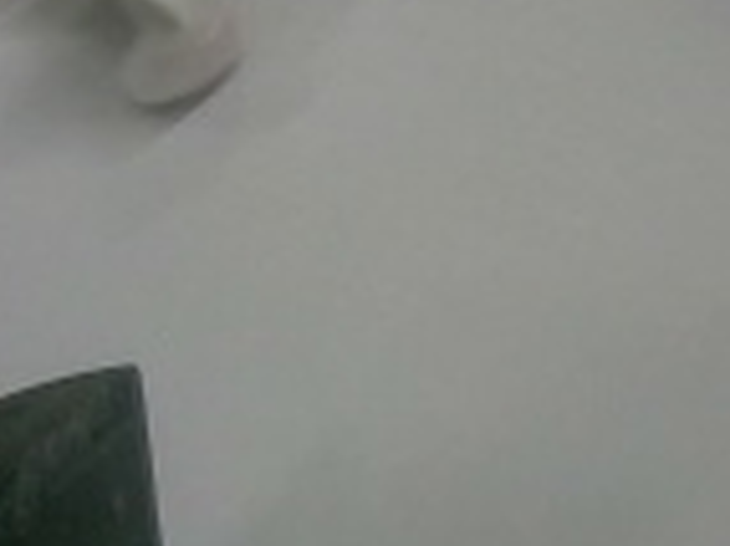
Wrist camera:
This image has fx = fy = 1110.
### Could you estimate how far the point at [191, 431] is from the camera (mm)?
194 mm

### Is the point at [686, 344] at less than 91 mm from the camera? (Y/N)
N

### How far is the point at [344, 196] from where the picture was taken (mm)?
231 mm

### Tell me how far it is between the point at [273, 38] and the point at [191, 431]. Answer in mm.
113 mm

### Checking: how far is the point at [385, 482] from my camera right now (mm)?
182 mm

